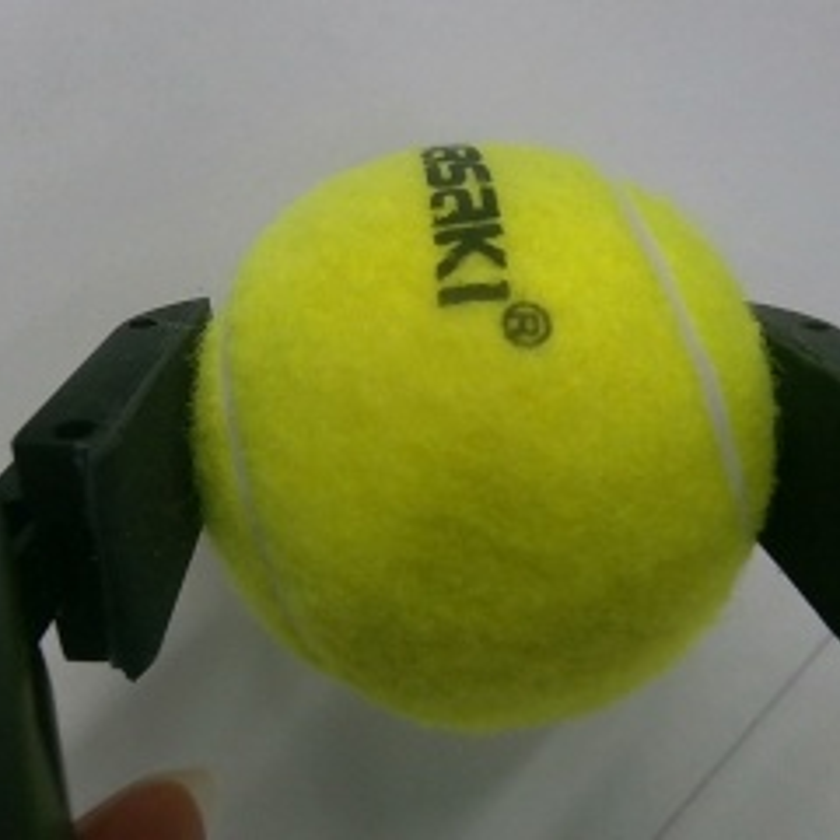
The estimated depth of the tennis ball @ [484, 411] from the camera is 7.2 cm.
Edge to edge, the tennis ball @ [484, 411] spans 6.3 cm.
